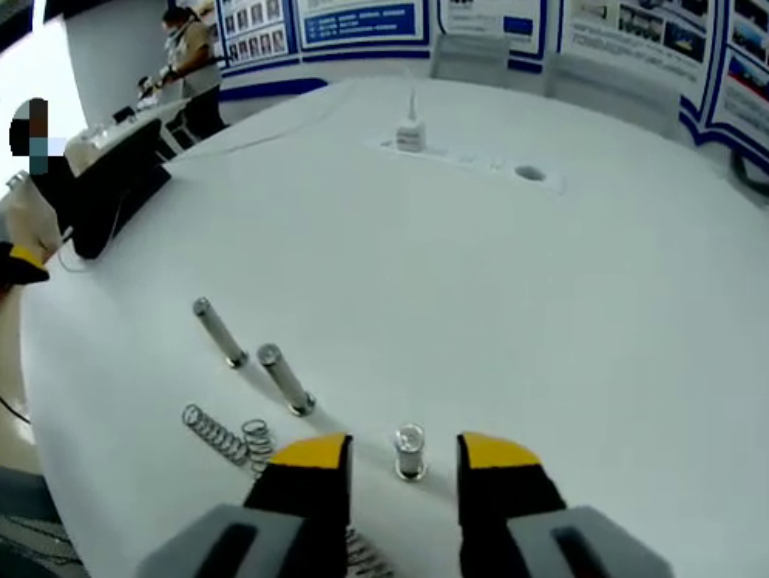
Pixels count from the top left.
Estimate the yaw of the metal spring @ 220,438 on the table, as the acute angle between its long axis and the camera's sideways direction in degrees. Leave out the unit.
25
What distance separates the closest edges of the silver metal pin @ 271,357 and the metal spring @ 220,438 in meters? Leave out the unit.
0.036
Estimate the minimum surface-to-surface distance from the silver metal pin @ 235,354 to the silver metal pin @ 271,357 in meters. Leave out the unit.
0.050
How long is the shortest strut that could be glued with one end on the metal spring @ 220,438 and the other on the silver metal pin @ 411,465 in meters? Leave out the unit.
0.085
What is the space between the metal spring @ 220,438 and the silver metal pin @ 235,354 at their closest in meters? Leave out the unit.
0.038
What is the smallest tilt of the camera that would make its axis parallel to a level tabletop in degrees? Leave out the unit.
46
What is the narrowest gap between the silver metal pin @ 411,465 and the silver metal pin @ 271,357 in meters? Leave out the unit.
0.058
